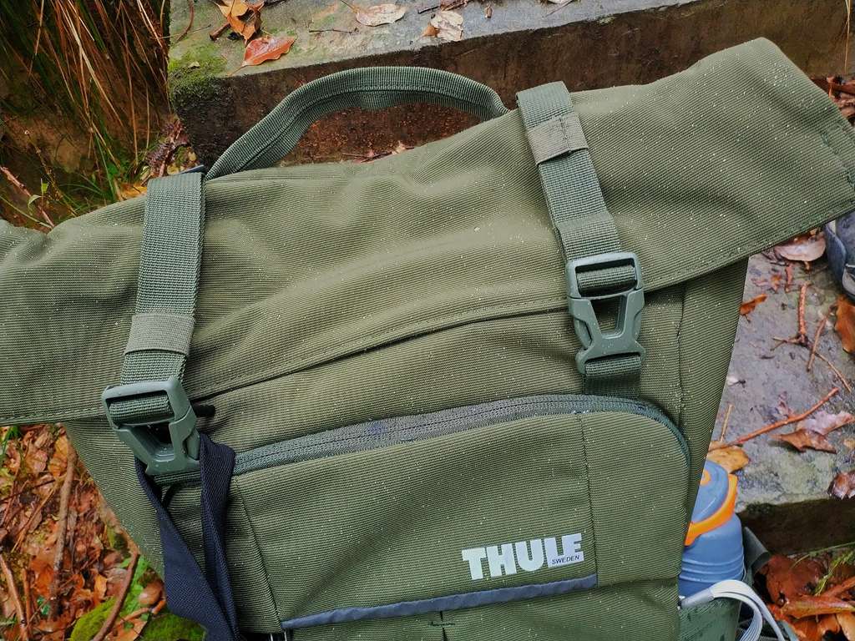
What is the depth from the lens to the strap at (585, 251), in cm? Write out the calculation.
Opposite edges: (555, 82), (626, 395)
Actual size across the view ≈ 15.2 cm
Size in pixels = √((626 - 555)² + (395 - 82)²) = 321 px
Focal length ≈ 790 px
Distance = focal length · actual size / size in pixels = 790 · 15.2 / 321 = 37.4 cm
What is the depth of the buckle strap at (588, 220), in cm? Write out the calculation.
Opposite edges: (554, 82), (625, 394)
Actual size across the view ≈ 15.2 cm
Size in pixels = √((625 - 554)² + (394 - 82)²) = 320 px
Distance = focal length · actual size / size in pixels = 790 · 15.2 / 320 = 37.5 cm
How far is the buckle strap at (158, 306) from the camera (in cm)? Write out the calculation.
Opposite edges: (158, 177), (151, 476)
Actual size across the view ≈ 14.0 cm
Size in pixels = √((158 - 151)² + (476 - 177)²) = 299 px
Distance = focal length · actual size / size in pixels = 790 · 14.0 / 299 = 37.0 cm
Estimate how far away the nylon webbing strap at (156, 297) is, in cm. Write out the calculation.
Opposite edges: (186, 172), (141, 425)
Actual size across the view ≈ 12.0 cm
Size in pixels = √((186 - 141)² + (425 - 172)²) = 257 px
Distance = focal length · actual size / size in pixels = 790 · 12.0 / 257 = 36.9 cm
